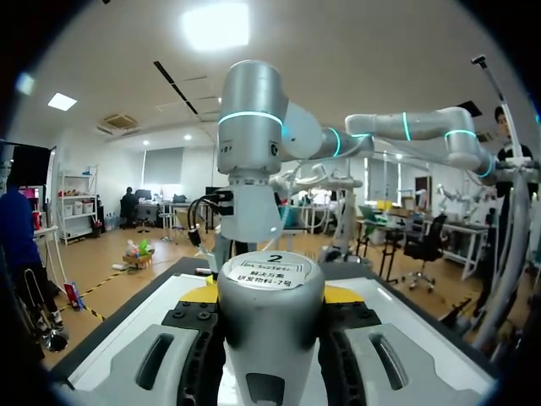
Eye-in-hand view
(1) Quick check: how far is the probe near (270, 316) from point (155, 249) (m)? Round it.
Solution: 3.5 metres
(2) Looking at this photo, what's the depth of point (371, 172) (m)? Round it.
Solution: 4.2 metres
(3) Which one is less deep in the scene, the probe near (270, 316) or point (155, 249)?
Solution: the probe near (270, 316)
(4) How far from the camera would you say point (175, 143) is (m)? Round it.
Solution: 4.3 metres
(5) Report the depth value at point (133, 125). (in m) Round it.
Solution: 2.8 metres
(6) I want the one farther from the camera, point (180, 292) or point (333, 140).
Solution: point (333, 140)
